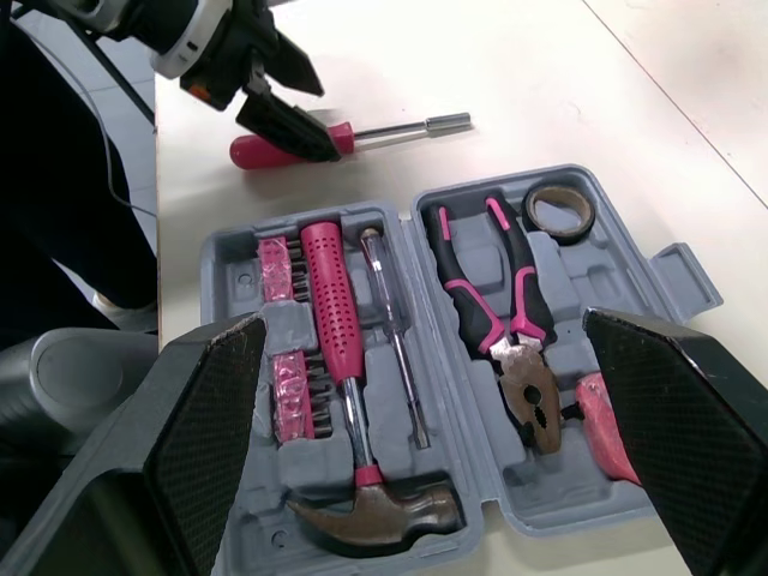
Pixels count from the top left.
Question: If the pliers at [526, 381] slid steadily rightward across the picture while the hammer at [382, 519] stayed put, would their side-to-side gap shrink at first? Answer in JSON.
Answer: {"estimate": "no"}

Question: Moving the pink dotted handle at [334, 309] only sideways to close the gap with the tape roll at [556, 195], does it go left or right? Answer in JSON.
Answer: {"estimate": "right"}

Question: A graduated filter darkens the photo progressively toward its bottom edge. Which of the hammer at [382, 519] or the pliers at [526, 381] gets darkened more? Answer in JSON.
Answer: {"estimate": "the hammer"}

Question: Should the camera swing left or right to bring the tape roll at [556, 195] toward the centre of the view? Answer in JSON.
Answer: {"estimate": "right"}

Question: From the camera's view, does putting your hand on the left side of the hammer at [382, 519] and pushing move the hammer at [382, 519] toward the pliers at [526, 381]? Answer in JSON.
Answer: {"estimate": "yes"}

